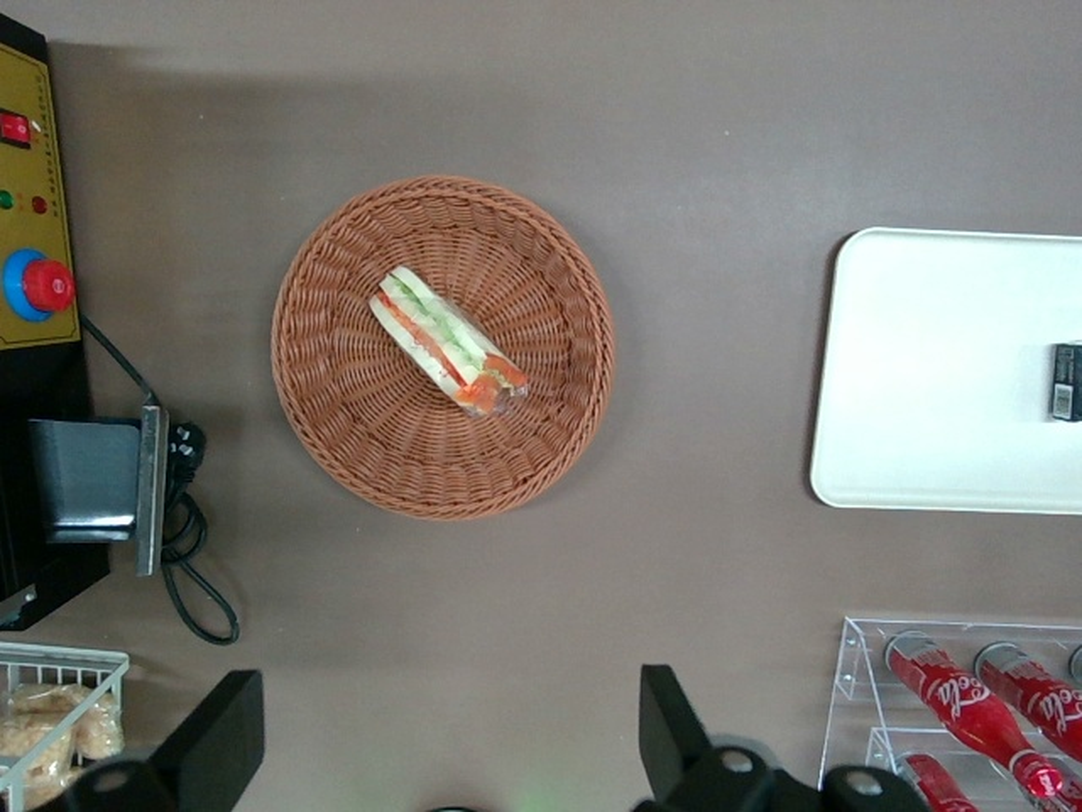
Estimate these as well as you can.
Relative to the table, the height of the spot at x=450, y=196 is 5.5 centimetres.
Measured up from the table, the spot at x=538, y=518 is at 0.0 centimetres.
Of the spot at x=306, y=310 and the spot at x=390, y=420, the spot at x=306, y=310 is higher.
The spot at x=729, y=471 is 0.0 centimetres above the table.
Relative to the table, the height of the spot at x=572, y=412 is 3.8 centimetres.
